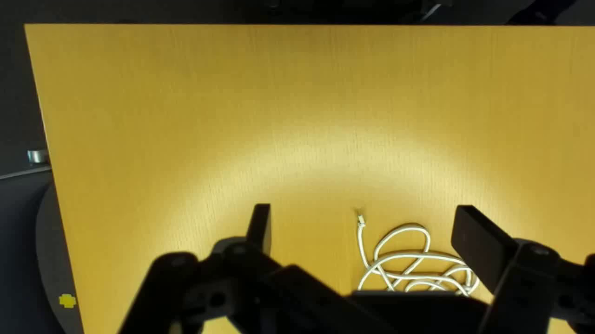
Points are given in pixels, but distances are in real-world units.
As the crow flies, the point at (178, 106) to the point at (146, 134) is 6.4 cm.
In this image, the depth of the point at (493, 63) is roughly 45.0 cm.
The point at (417, 278) appears at a camera distance of 53.8 cm.
Of the point at (282, 285) and the point at (146, 134), the more remote from the camera is the point at (146, 134).
Between the point at (426, 268) and the point at (417, 278), the distance is 2.0 cm.
Between the point at (110, 272) and the point at (178, 106), the one more in the foreground is the point at (178, 106).
